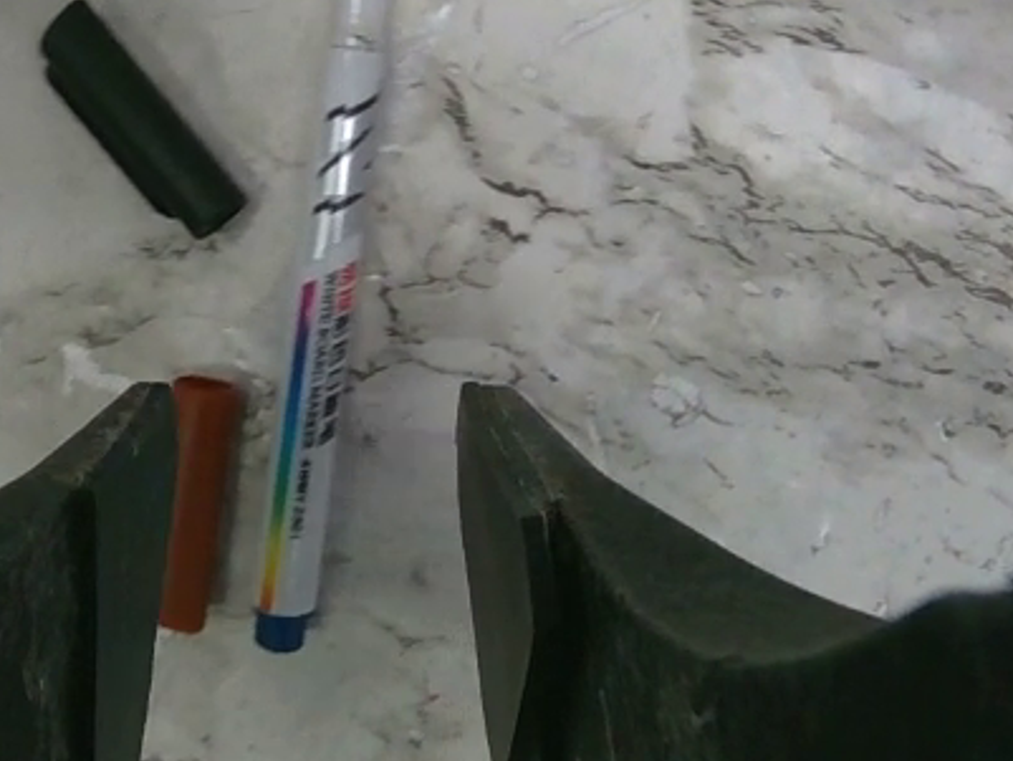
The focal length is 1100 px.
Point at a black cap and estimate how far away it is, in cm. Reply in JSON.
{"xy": [150, 140], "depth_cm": 17.4}
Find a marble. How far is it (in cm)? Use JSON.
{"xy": [908, 163], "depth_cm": 17.0}
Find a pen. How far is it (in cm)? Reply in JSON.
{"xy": [304, 441], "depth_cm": 17.6}
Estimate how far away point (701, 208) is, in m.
0.174
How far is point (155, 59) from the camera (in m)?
0.182
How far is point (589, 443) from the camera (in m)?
0.181
